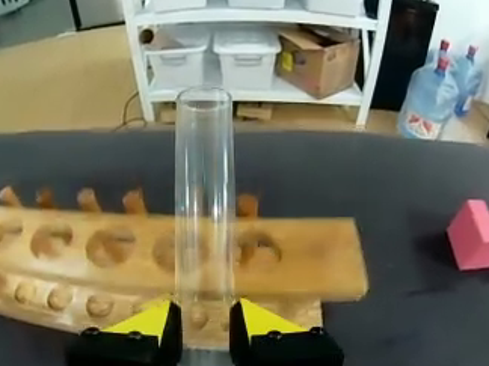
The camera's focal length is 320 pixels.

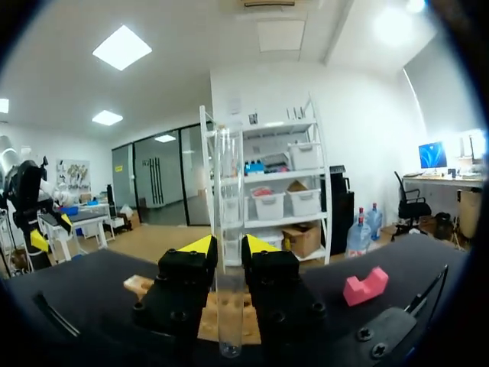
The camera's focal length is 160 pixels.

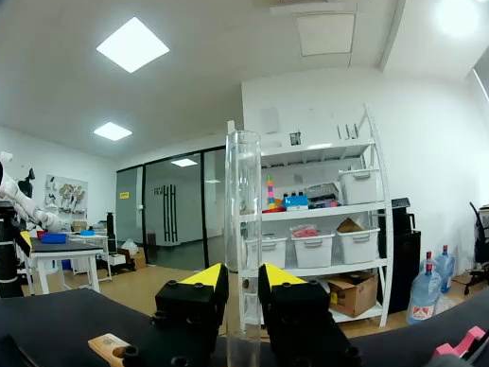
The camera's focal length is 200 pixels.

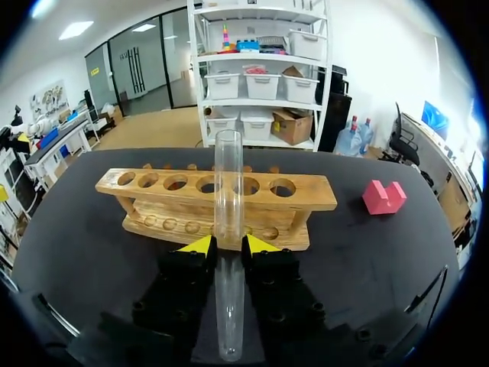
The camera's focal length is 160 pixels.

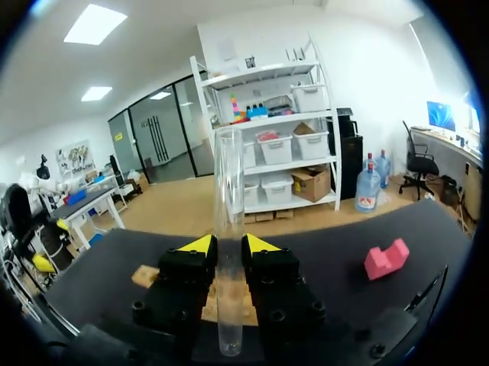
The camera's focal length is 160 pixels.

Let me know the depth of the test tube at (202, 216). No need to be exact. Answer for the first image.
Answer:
Approximately 4 inches.
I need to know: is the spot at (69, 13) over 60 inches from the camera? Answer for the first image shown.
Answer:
Yes.
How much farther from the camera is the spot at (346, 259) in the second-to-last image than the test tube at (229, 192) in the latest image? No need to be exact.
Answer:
2 inches.
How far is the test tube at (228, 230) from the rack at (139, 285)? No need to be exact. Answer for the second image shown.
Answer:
Approximately 9 inches.
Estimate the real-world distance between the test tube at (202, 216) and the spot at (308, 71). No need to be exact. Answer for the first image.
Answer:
Approximately 57 inches.
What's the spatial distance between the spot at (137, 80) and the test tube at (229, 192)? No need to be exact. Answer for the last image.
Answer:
Approximately 166 inches.
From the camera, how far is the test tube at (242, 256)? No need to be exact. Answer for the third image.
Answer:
Approximately 4 inches.
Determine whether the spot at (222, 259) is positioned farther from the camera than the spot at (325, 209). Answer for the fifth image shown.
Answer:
No.
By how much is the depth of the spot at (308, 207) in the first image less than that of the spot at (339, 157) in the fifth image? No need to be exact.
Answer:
39 inches.
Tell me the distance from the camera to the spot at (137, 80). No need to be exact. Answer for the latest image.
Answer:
Approximately 110 inches.
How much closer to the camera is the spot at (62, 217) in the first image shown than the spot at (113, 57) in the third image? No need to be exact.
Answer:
49 inches.
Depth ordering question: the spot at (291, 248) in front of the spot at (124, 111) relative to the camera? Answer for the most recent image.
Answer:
Yes.
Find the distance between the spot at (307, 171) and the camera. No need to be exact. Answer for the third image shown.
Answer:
Approximately 73 inches.
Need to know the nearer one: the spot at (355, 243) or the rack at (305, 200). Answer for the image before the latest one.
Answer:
The rack at (305, 200).
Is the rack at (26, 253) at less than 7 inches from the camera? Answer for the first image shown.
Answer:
Yes.
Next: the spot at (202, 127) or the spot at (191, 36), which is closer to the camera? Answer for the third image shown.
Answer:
The spot at (191, 36).
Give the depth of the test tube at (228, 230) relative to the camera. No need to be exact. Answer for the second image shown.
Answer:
Approximately 3 inches.
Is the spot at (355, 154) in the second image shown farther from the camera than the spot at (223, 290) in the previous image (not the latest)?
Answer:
Yes.
